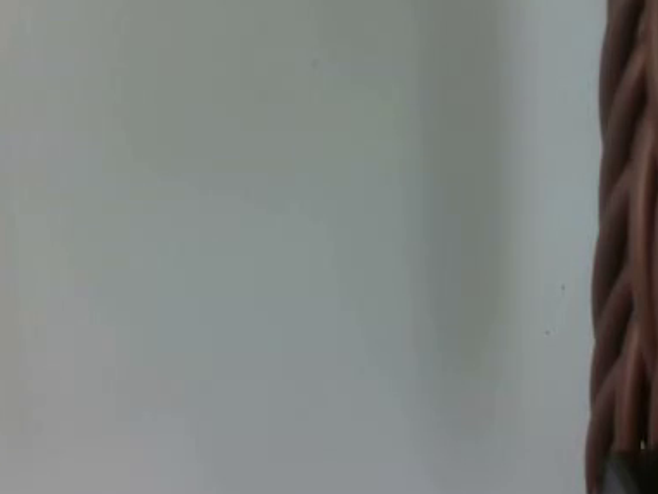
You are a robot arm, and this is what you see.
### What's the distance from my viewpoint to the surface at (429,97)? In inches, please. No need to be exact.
12 inches

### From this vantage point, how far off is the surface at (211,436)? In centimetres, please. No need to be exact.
29 centimetres

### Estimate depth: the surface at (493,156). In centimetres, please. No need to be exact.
32 centimetres

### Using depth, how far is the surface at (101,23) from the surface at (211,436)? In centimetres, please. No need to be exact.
11 centimetres

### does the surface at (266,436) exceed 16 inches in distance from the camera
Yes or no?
no

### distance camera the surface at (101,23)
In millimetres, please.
255 millimetres

